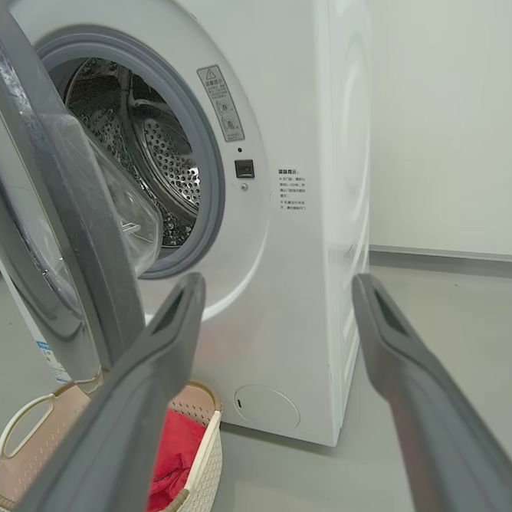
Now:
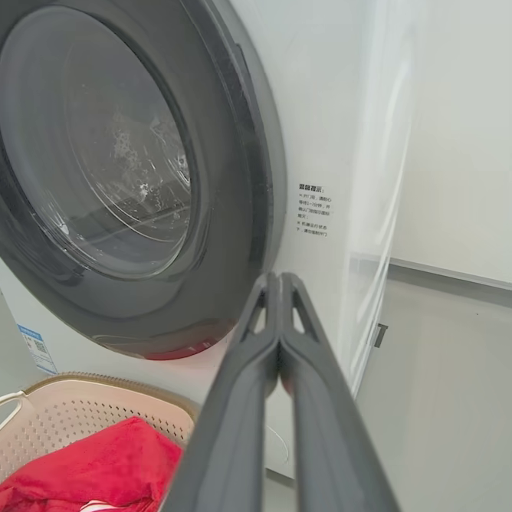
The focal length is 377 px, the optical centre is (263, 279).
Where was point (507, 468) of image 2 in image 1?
[495, 410]
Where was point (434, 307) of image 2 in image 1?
[416, 285]
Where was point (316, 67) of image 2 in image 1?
[279, 76]
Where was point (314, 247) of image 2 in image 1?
[296, 221]
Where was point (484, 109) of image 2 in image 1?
[433, 100]
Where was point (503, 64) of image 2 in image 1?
[443, 59]
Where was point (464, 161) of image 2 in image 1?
[423, 147]
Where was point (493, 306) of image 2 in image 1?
[470, 276]
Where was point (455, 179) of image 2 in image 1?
[417, 165]
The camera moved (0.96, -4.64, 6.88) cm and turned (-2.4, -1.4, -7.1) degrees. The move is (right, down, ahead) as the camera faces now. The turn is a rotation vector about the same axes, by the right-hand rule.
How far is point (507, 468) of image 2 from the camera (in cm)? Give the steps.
Match in image 1: (495, 410)
Lens distortion: too large to triangulate
Estimated depth ≈ 56.8 cm
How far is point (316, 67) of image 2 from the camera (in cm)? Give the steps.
Match in image 1: (279, 76)
Lens distortion: small
With the camera's turn undone = (279, 76) rotated by (2.4, 1.4, 7.1) degrees = (315, 59)
Shift in y = 59 - 67 = -8 px, too small to triangulate
Estimated depth ≈ 27.2 cm
